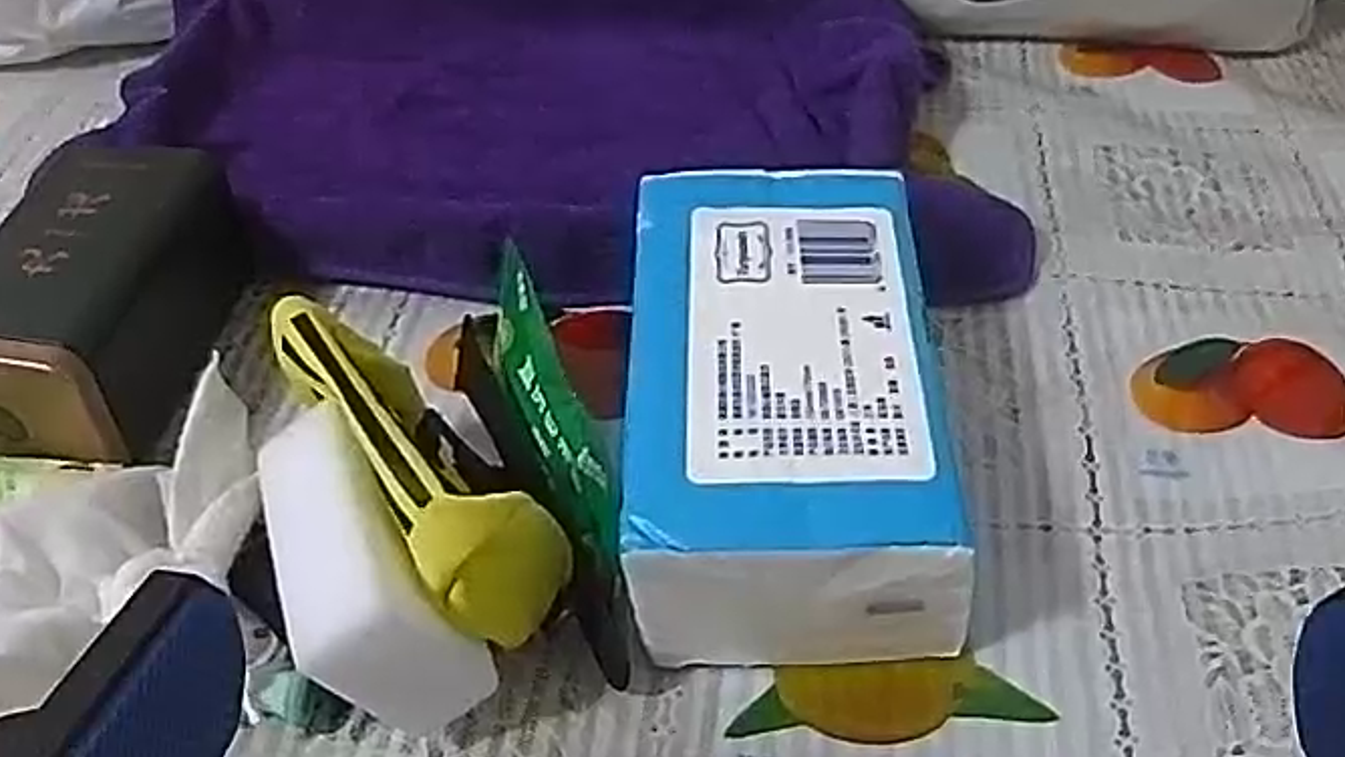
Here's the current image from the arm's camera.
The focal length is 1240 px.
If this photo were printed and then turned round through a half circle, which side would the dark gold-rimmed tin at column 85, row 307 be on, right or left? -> Right.
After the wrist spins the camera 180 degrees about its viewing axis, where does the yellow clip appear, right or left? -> Right.
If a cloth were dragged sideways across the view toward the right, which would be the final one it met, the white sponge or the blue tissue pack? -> The blue tissue pack.
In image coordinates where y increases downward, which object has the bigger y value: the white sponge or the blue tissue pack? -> The white sponge.
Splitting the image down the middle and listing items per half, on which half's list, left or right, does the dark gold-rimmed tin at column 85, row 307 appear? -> Left.
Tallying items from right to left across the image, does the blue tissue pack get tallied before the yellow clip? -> Yes.
